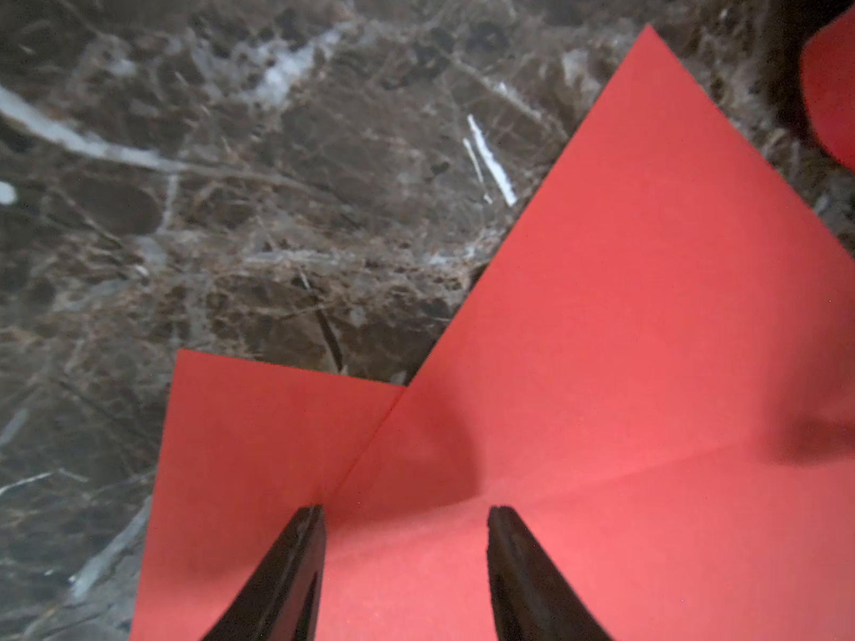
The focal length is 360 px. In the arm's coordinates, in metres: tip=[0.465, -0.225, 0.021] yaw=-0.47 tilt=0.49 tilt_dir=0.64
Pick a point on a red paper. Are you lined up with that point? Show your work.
Red paper: pixel (670, 361)
Spot straight below the gripper: (401, 512)
Gap right in the picture ~ 0.088 m
Gap up in the picture ~ 0.037 m
Picture right, in the arm's axes = (cos(yaw), sin(yaw)) = (cos(-0.47), sin(-0.47)) = (0.892, -0.453)
Picture up, in the arm's axes = (-sin(yaw), cos(yaw)) = (0.453, 0.892)
Move = gap right * picture right + gap up * picture up = 0.088 * (0.892, -0.453) + 0.037 * (0.453, 0.892) = (0.095, -0.007) m
Target = tip + move = (0.465, -0.225) + (0.095, -0.007) = (0.560, -0.232) m
Length of the move = sqrt(0.095**2 + (-0.007)**2) = 0.095 m
Lined up (within 0.02 m)? 0.095 >= 0.02, so no
